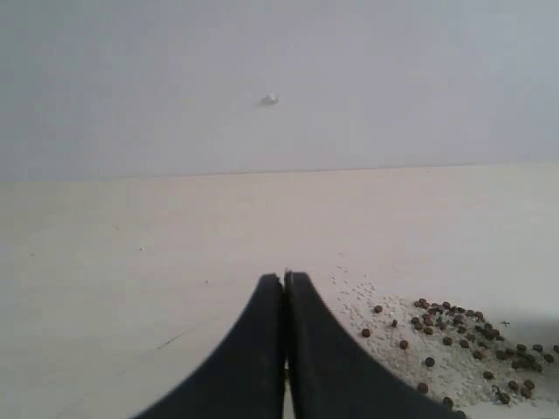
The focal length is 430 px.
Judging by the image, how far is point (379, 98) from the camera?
2.346 ft

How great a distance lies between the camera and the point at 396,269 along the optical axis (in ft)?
1.642

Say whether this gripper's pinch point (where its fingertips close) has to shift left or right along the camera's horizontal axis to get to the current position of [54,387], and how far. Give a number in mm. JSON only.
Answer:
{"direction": "left", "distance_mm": 176}

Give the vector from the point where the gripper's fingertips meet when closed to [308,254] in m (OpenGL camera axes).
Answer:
(0.036, -0.046, -0.398)

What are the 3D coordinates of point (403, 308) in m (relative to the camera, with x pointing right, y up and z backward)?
(0.128, -0.121, -0.441)

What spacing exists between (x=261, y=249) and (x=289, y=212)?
10.3 centimetres

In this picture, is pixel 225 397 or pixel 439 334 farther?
pixel 439 334

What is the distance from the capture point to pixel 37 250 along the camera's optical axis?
19.77 inches

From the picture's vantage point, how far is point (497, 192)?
0.704 m

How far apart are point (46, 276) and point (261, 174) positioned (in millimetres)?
367

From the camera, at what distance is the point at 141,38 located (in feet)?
1.988

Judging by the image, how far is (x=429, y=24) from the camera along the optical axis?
67.2 cm

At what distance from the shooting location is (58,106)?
62.8cm

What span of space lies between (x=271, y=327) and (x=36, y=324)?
392 millimetres

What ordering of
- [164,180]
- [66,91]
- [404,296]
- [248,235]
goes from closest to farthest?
[404,296] < [248,235] < [66,91] < [164,180]

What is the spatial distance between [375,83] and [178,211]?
37.4 cm

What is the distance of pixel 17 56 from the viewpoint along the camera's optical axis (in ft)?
1.928

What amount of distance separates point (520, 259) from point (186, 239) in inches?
16.15

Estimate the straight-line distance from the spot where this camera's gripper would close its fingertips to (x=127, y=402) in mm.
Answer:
271

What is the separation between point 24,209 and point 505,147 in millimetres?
804

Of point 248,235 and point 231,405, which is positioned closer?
point 231,405

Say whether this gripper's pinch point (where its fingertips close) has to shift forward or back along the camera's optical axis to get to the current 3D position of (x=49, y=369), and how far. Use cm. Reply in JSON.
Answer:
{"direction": "forward", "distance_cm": 23.3}

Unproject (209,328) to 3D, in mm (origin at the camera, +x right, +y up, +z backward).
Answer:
(-64, -129, -401)

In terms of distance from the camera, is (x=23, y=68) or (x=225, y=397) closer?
(x=225, y=397)

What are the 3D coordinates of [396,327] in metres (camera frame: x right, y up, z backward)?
(0.113, -0.132, -0.414)

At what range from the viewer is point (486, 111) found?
0.764 metres

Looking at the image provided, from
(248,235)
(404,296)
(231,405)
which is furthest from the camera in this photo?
(248,235)
